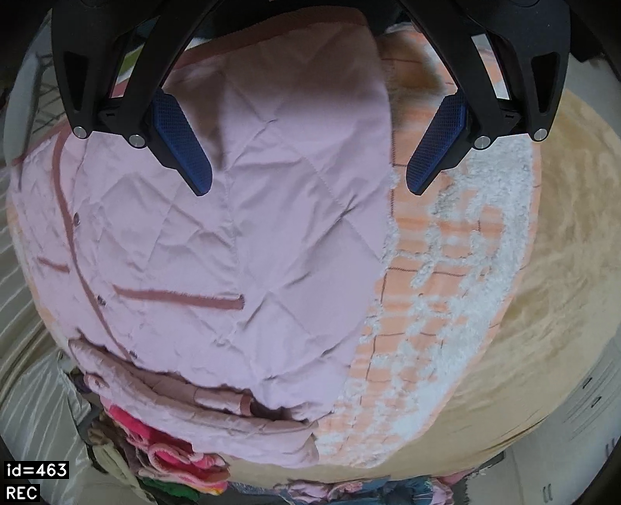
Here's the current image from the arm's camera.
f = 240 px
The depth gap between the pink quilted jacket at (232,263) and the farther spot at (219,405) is 8.0 centimeters.
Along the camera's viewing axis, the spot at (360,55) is 9.7 centimeters out.
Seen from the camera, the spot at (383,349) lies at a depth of 21.9 centimeters.
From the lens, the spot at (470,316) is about 19.0 centimeters away.
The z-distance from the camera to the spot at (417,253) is 16.4 centimeters.
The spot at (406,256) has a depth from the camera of 16.6 centimeters.
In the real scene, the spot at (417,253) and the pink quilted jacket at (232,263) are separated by 13.2 centimeters, point to point.
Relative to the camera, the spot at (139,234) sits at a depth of 14.4 centimeters.
